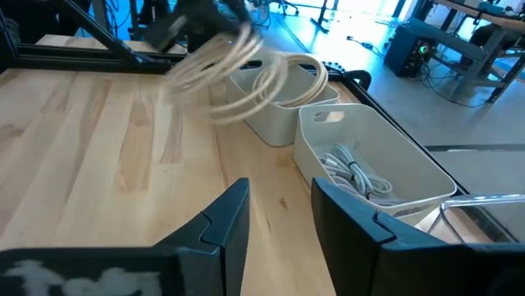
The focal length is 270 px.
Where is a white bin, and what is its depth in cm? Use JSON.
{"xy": [389, 157], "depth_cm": 40.2}
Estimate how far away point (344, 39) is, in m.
4.016
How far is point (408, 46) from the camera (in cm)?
308.6
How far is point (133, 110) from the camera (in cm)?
46.2
